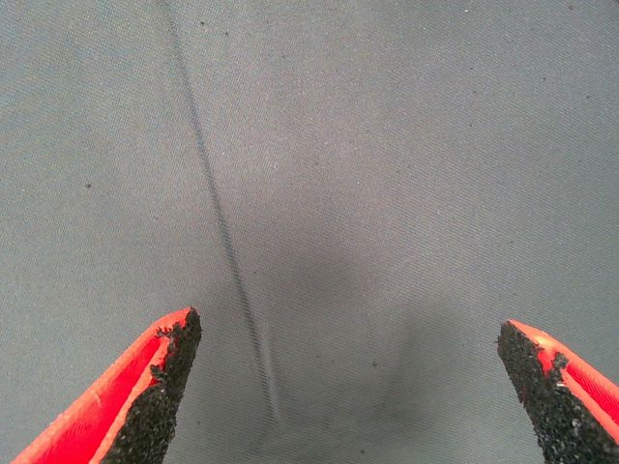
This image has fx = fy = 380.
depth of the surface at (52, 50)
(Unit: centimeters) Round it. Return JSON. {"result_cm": 13}
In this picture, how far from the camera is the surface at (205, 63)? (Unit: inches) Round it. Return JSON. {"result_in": 6}
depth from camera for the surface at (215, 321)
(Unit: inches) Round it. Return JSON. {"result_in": 6}
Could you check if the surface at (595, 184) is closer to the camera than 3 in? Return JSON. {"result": false}
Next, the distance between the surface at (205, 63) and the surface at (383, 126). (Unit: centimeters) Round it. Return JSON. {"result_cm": 7}
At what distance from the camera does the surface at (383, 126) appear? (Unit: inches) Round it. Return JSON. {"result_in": 6}
